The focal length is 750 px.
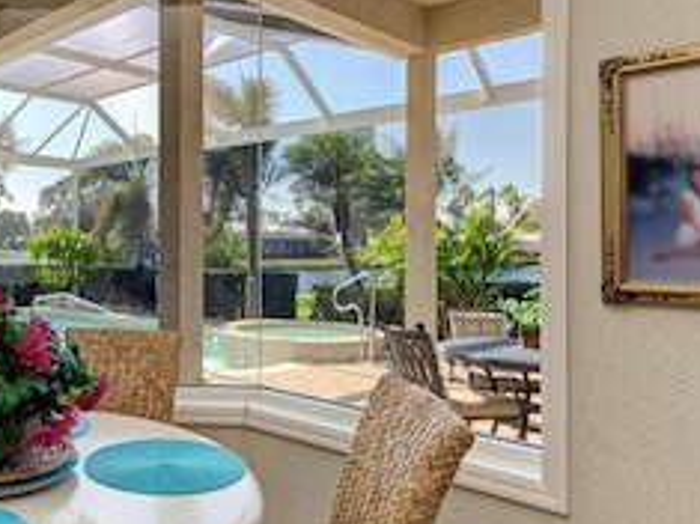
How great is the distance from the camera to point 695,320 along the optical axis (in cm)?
213

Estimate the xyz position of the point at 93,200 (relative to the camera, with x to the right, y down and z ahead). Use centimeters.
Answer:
(-132, -31, 362)

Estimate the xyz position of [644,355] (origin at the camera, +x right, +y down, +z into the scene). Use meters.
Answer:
(0.69, 0.23, 2.19)

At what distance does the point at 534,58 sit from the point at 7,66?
243 centimetres

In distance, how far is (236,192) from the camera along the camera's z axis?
3.52m

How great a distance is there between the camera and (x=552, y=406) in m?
2.31

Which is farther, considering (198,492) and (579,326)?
(579,326)

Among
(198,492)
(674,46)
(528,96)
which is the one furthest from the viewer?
(528,96)

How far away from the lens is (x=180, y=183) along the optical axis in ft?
11.4

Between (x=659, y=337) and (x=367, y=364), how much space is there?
1641mm

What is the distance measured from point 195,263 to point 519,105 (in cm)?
155

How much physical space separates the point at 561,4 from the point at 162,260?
2061 millimetres

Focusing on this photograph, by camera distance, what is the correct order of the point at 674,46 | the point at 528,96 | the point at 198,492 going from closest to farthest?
the point at 198,492 < the point at 674,46 < the point at 528,96

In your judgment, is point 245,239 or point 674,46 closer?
point 674,46

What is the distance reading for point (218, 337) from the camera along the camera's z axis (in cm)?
342

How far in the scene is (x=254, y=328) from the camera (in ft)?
11.4

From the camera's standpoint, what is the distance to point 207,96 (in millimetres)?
3443

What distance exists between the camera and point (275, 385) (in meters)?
3.19

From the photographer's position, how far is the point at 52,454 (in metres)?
1.55

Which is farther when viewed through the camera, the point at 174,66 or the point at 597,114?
the point at 174,66

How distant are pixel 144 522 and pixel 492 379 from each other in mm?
2368

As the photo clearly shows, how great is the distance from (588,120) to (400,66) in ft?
6.31

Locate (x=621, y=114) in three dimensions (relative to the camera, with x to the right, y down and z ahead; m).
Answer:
(0.64, -0.38, 2.18)
